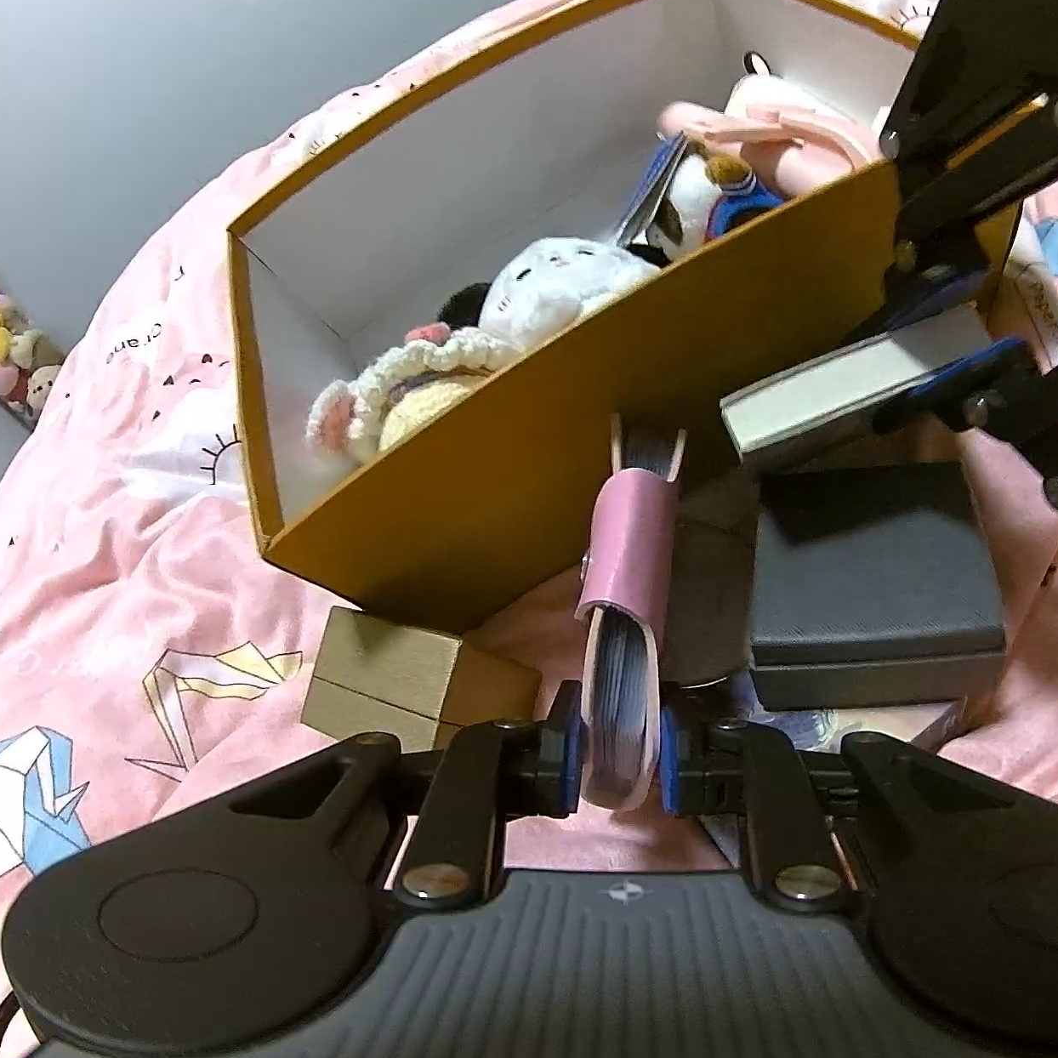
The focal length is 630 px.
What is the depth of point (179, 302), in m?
0.50
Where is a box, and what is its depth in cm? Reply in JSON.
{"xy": [524, 144], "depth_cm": 29.5}
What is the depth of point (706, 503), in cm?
25.2
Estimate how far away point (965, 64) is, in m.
0.09
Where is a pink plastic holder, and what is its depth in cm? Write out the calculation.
Location: (628, 565)
Edge pixels: (590, 548), (670, 561)
Span in pixels = √((670 − 590)² + (561 − 548)²) = 81 px
Actual span ≈ 2.0 cm
Distance = focal length × actual span ÷ span in pixels = 630 × 2.0 ÷ 81 = 15.6 cm
